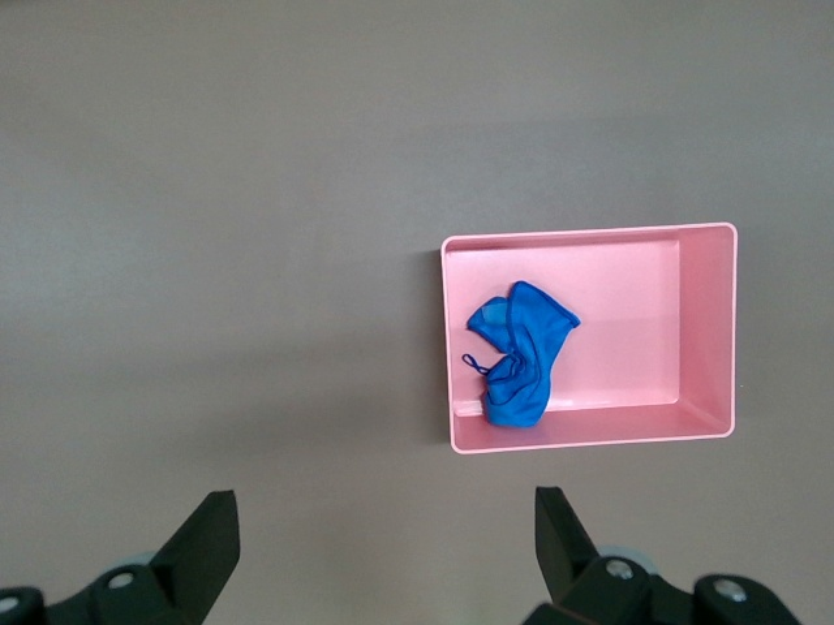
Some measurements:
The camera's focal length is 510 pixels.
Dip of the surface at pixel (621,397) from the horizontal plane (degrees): 2
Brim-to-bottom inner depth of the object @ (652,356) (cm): 8.9
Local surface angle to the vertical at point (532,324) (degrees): 75
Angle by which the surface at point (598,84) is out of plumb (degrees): 90
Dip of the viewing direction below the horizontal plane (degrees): 84
